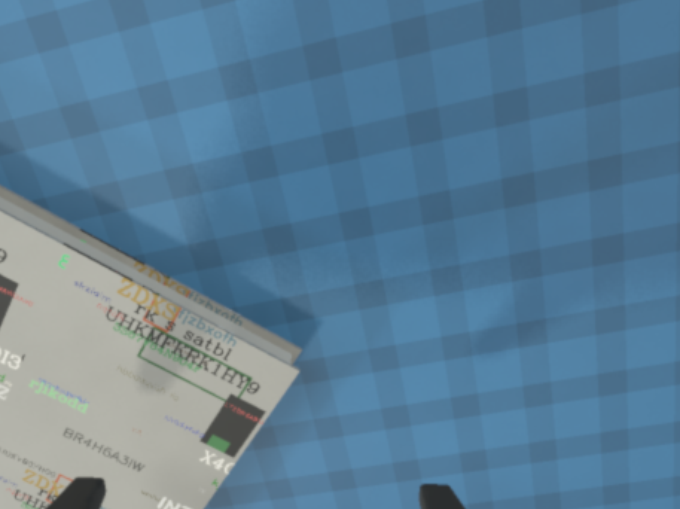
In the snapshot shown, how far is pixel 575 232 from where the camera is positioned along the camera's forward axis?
0.13m

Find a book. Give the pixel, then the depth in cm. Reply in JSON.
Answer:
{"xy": [3, 392], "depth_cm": 13.5}

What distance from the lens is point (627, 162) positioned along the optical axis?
0.13m

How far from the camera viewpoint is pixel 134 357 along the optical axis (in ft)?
0.43

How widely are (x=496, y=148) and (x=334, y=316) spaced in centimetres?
4.9

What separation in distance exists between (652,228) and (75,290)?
0.12m

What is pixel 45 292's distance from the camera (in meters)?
0.13

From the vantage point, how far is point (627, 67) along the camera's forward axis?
0.12m

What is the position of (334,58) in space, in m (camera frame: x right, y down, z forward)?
(-0.001, -0.037, 0.121)

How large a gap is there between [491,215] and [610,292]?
0.03 m

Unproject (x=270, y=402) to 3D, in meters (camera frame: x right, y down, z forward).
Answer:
(-0.016, 0.033, 0.136)

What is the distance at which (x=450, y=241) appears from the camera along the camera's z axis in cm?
13.4

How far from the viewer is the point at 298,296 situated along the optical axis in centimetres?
13.8

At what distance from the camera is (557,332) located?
0.465 ft

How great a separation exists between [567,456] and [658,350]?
3.4cm
